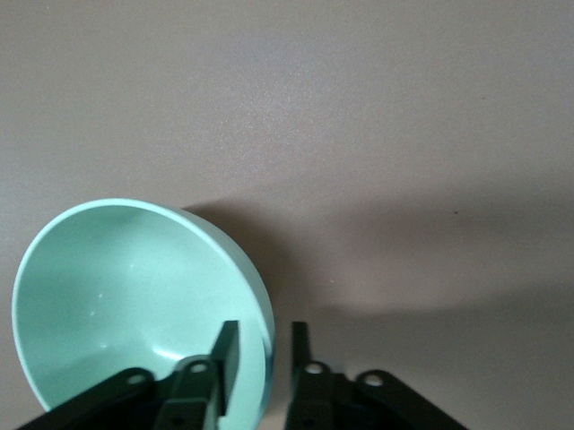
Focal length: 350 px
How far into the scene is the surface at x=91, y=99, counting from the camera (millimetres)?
213 mm

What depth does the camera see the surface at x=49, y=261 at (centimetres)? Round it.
18 cm

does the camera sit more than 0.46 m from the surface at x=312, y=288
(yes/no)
no

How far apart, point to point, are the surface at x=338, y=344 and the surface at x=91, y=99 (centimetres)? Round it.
21 cm

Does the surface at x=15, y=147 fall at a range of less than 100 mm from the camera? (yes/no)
no

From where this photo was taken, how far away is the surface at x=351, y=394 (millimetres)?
109 mm

